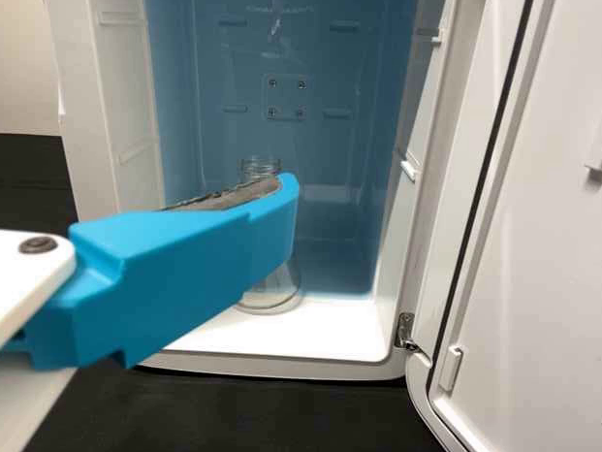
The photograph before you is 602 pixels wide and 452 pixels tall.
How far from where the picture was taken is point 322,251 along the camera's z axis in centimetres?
50.9

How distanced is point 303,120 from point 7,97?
0.684 m

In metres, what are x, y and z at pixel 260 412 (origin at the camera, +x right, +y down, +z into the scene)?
(-0.032, 0.145, 0.330)

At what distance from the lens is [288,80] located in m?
0.451

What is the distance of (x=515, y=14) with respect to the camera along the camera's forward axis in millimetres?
223

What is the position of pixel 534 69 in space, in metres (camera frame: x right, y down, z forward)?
(0.119, -0.080, 0.218)

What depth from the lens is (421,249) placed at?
1.016 feet

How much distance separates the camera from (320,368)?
352 millimetres

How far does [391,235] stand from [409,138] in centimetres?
8.6

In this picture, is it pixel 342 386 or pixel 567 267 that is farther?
pixel 342 386

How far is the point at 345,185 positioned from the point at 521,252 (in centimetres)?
27.8

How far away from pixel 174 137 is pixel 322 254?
211 mm

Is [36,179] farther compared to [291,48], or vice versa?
[36,179]

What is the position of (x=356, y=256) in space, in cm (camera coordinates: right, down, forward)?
(6.5, 3.6, 49.3)

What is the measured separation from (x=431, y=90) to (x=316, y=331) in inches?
8.68

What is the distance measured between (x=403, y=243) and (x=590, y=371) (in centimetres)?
14.7

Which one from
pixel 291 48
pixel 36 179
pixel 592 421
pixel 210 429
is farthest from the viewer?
pixel 36 179

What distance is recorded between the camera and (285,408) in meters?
0.334

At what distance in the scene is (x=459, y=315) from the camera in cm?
28.0

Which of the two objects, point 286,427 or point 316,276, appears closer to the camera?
point 286,427

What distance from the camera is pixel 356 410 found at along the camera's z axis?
333mm

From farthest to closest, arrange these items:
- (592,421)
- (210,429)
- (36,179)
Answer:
(36,179) > (210,429) > (592,421)

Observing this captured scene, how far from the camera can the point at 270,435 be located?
1.023ft
